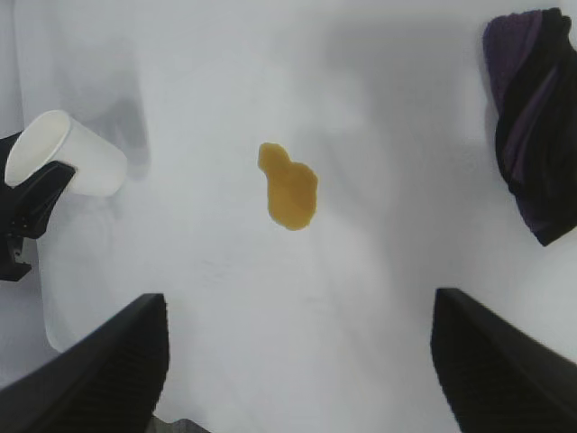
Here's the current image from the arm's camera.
Is pixel (484, 269) out past 0.2 m from the camera? Answer yes or no.
Yes.
Farther one, pixel (42, 105) or pixel (270, 126)?
Pixel (42, 105).
What's the depth to pixel (251, 157)? In m, please.
0.397 m.
